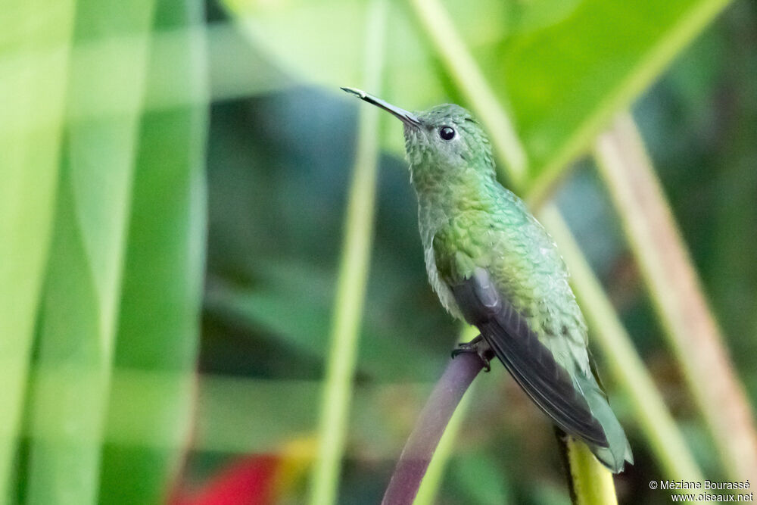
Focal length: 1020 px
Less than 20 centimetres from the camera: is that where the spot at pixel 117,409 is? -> No
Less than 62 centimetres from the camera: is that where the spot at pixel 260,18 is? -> Yes
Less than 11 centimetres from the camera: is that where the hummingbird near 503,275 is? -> No
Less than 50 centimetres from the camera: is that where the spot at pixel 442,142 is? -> Yes
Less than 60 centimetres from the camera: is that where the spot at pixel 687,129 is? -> Yes
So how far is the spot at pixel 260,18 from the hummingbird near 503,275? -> Just about 10.4 centimetres.
